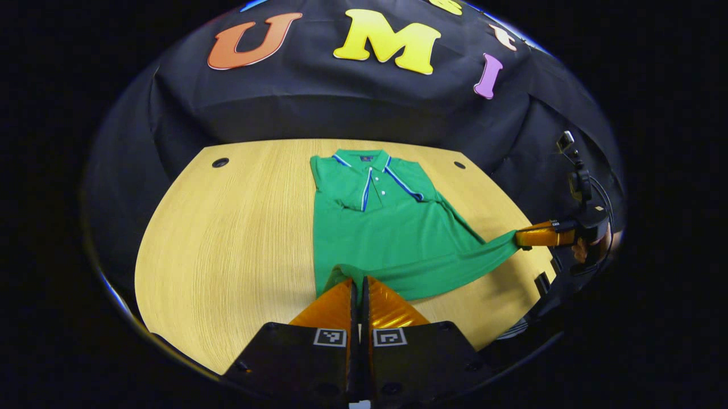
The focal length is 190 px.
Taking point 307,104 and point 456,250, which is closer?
point 456,250

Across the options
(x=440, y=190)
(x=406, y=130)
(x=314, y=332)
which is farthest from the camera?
(x=406, y=130)

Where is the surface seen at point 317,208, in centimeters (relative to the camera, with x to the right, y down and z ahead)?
(-8.3, 0.0, 31.6)

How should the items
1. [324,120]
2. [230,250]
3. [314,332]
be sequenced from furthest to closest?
[324,120] > [230,250] > [314,332]

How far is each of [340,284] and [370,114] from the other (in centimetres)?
59.0

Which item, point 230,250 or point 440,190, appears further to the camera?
point 440,190

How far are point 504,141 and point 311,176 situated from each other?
0.978 metres

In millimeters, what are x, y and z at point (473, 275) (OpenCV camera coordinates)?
(184, 127, 244)

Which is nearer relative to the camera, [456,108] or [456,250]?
[456,250]

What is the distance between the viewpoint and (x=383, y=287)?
4.88 inches

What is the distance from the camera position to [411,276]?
0.227 m

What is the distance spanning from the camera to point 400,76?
0.430 meters

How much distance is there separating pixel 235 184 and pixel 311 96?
0.367m

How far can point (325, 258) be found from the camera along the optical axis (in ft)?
0.800

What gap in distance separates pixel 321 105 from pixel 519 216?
0.757 meters

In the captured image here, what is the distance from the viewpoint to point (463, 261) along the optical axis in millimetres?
256

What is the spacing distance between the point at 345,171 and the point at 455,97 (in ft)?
1.815

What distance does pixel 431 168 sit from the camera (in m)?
0.534

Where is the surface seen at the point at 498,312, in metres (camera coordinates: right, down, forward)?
(0.235, 0.206, 0.198)

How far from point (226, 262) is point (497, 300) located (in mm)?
453

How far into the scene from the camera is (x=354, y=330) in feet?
0.237

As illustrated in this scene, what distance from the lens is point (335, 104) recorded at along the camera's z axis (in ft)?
1.579

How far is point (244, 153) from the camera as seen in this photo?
0.433 metres
